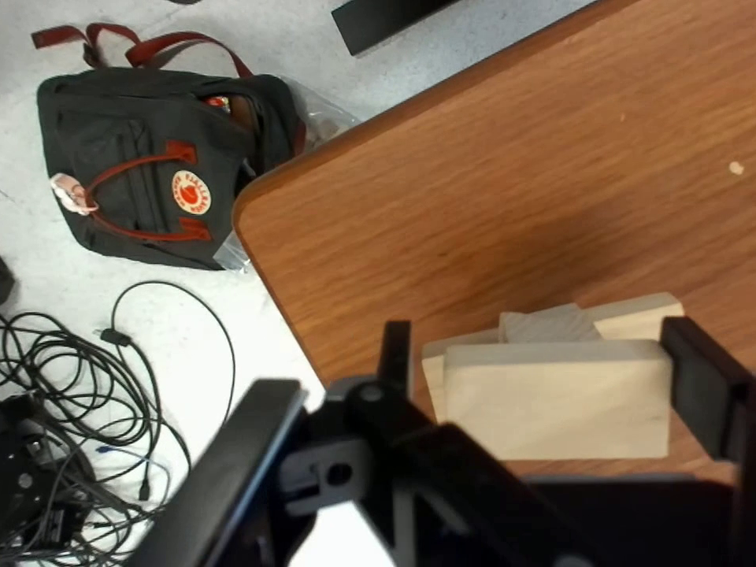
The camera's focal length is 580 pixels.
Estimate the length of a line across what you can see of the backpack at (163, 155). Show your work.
Physical span: about 34.1 cm
Edges: (153, 264), (175, 32)
Span in the image = sqrt((175 - 153)^2 + (264 - 32)^2) = 233 px
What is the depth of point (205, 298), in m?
0.97
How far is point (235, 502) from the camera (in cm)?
8.7
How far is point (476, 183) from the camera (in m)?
0.22
